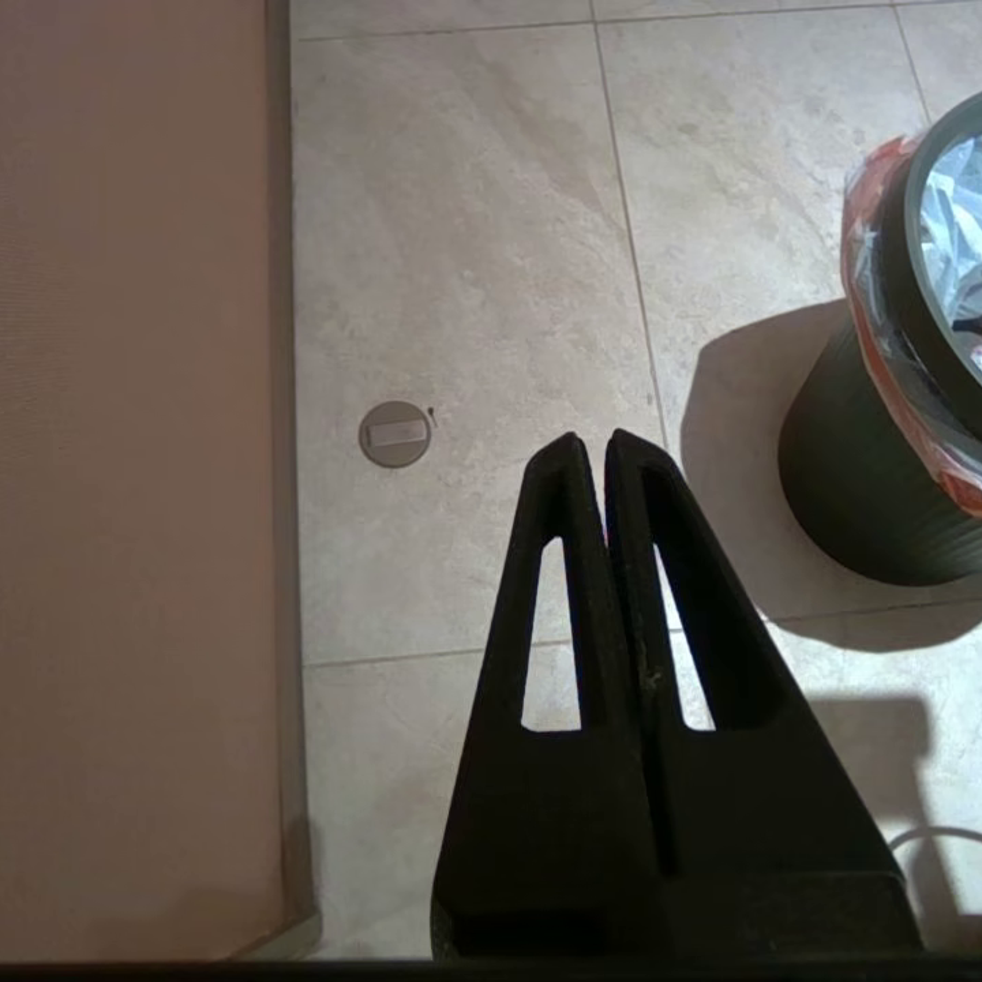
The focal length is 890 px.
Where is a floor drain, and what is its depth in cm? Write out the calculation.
Position in the image: (392, 427)
Edge pixels: (360, 434), (430, 434)
Size in pixels = 430 − 360 = 70 px
Actual size ≈ 5.7 cm
Distance from the camera = focal length × actual size ÷ size in pixels = 890 × 5.7 ÷ 70 = 72.5 cm
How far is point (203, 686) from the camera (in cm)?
46.7
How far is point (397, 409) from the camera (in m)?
0.739
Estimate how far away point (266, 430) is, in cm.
63.5
